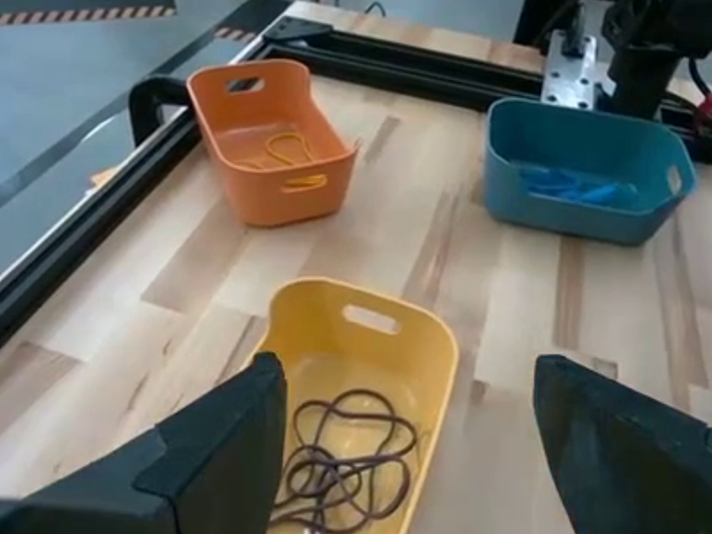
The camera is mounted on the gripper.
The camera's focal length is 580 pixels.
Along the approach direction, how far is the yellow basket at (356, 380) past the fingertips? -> about 201 millimetres
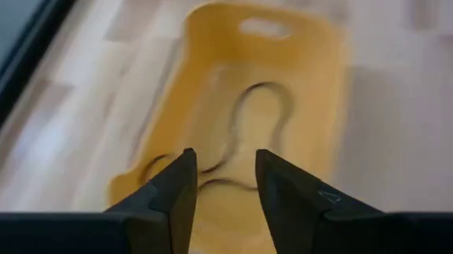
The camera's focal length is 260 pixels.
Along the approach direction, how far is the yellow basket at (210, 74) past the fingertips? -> about 110 millimetres
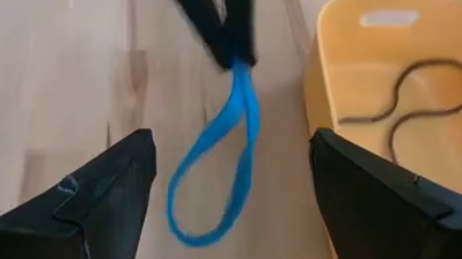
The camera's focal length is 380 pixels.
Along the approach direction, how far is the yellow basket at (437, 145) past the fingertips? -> about 91 millimetres
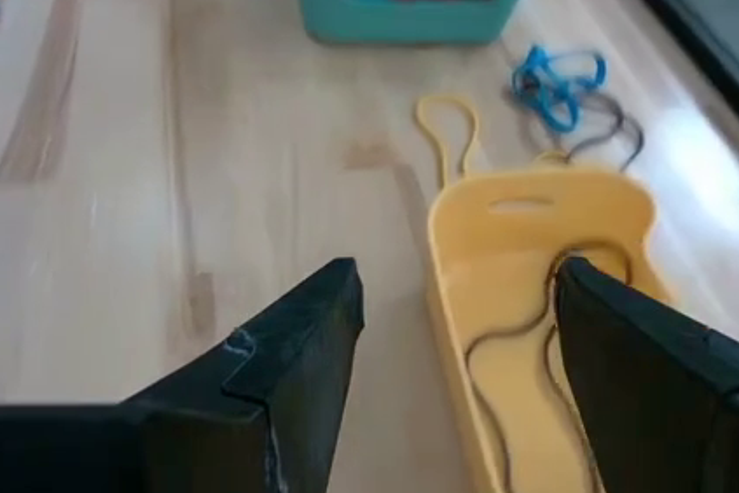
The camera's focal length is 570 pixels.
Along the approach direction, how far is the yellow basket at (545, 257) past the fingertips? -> about 154 millimetres
